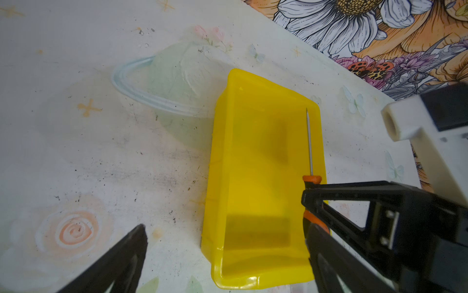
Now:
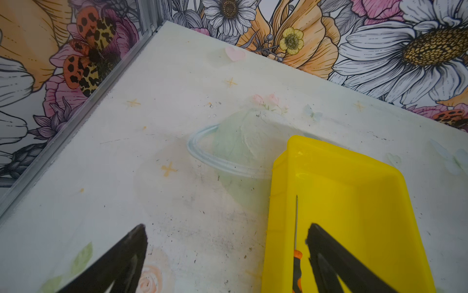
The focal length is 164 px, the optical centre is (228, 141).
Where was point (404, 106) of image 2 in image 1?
[330, 56]
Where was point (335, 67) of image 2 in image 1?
[280, 6]
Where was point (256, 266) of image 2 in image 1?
[199, 195]
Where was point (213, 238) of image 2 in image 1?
[154, 177]
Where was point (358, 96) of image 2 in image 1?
[298, 42]
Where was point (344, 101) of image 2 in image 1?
[285, 45]
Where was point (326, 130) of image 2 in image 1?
[268, 72]
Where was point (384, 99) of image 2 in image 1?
[317, 47]
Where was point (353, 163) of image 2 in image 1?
[285, 99]
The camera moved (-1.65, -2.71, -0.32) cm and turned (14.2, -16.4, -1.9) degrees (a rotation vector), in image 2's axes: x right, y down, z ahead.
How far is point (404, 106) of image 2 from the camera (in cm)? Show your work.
Match in image 1: (330, 56)
Lens distortion: small, but non-square pixels can throw off triangulation
Estimated depth ≈ 46.8 cm
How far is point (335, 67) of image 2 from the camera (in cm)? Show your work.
Match in image 1: (280, 6)
Lens distortion: small, but non-square pixels can throw off triangulation
Estimated depth ≈ 43.2 cm
